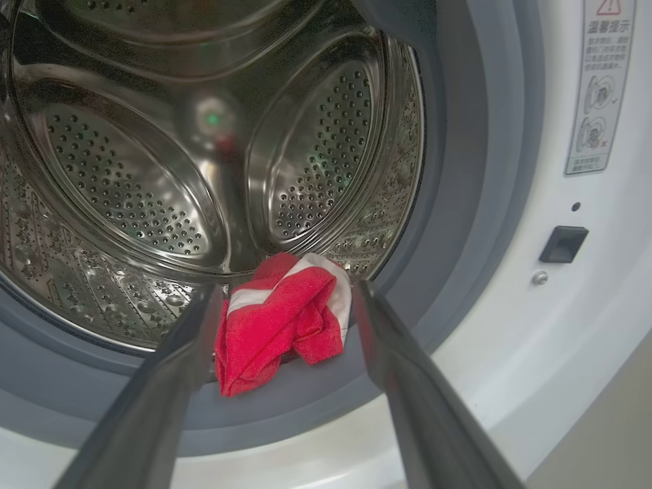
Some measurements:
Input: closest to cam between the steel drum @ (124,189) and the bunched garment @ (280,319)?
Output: bunched garment
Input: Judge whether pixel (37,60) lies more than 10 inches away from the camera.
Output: yes
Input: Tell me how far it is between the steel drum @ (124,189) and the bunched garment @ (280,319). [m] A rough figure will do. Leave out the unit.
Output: 0.38
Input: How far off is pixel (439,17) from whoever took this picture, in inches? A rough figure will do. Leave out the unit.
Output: 6
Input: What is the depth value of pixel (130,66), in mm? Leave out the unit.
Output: 386
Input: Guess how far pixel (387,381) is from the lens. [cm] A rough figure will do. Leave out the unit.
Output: 8
